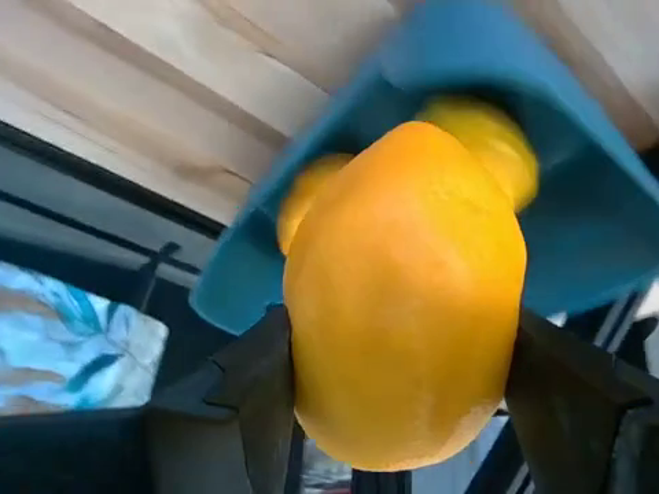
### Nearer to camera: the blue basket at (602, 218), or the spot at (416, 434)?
spot at (416, 434)

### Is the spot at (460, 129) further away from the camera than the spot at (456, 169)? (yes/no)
yes

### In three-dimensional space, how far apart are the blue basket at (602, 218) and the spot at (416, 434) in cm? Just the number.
15.4

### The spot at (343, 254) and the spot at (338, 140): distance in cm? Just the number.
15.0

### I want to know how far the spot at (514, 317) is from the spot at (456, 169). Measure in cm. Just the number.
3.2

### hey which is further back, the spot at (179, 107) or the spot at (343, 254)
spot at (179, 107)

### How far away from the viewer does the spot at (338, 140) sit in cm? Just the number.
22.2

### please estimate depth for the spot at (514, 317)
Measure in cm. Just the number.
8.7

